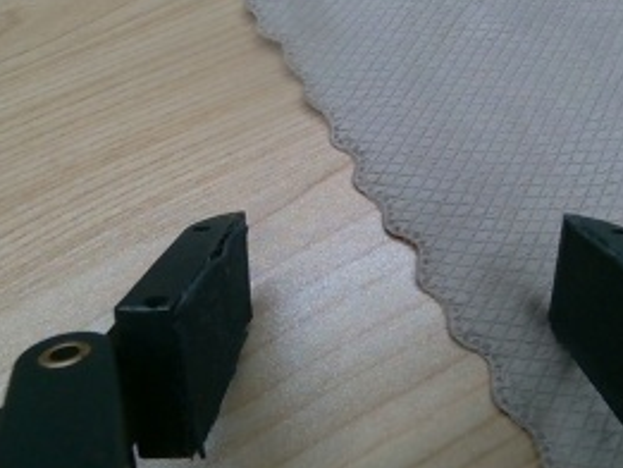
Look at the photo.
<question>Of the point at (180, 185) and the point at (421, 29), which one is farther from the camera?</question>
<answer>The point at (421, 29)</answer>
<question>Determine whether the point at (418, 3) or the point at (294, 411) is closer to the camera.</question>
<answer>The point at (294, 411)</answer>
<question>If I'm looking through this camera, how far away is the point at (578, 411)? Roughly is fine. Don't use digits.</question>
<answer>Nine centimetres</answer>
<question>Find the depth of the point at (20, 201). Roughly is fine. Don't use digits.</question>
<answer>Twelve centimetres</answer>
<question>How far does the camera sit from the point at (435, 211)? Roughly is fine. Don't use digits.</question>
<answer>Twelve centimetres</answer>
